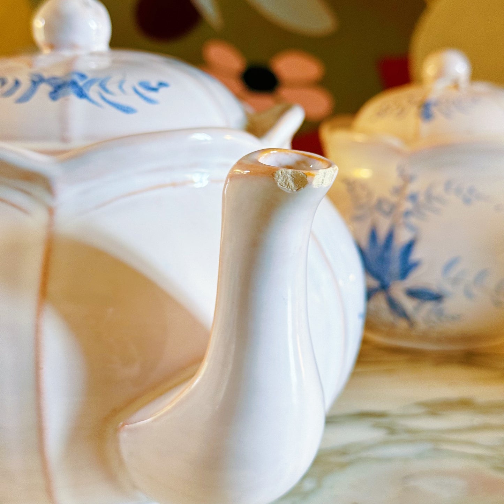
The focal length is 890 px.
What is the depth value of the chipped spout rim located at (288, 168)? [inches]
7.9 inches.
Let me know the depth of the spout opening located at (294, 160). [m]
0.206 meters.
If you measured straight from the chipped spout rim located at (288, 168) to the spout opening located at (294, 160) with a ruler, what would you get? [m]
0.006 meters.
